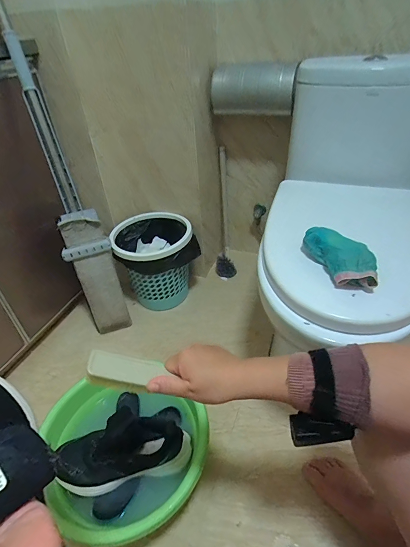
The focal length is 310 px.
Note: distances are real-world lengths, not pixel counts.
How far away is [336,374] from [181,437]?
18.14 inches

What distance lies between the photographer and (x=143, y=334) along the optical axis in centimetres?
101.7

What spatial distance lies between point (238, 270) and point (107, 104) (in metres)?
0.701

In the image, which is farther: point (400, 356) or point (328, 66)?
point (328, 66)

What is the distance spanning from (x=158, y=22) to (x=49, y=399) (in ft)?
3.383

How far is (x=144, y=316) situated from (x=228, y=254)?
0.396 metres

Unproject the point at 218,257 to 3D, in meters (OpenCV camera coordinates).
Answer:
(0.051, -0.063, 1.214)

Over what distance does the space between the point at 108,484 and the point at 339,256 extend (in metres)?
0.637

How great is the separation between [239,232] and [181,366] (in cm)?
92.1

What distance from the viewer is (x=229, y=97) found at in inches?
37.30

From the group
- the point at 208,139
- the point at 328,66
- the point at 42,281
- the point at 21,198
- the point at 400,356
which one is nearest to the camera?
the point at 400,356

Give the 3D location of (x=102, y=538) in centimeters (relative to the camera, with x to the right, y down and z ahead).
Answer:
(-17.4, 45.0, 53.1)

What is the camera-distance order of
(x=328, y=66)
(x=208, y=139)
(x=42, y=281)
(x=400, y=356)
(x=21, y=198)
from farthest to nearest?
(x=208, y=139), (x=42, y=281), (x=21, y=198), (x=328, y=66), (x=400, y=356)

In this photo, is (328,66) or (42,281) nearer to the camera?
(328,66)

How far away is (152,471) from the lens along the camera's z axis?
2.166ft

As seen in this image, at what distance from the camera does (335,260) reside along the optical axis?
1.835ft

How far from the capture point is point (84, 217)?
0.883m

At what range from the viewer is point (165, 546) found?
1.999 ft

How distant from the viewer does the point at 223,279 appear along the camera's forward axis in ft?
3.971

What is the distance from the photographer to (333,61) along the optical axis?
26.63 inches

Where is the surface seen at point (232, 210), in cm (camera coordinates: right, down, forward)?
(10.7, -24.4, 120.4)

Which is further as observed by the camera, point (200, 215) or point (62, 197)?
point (200, 215)

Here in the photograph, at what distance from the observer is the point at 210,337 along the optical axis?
3.301 feet
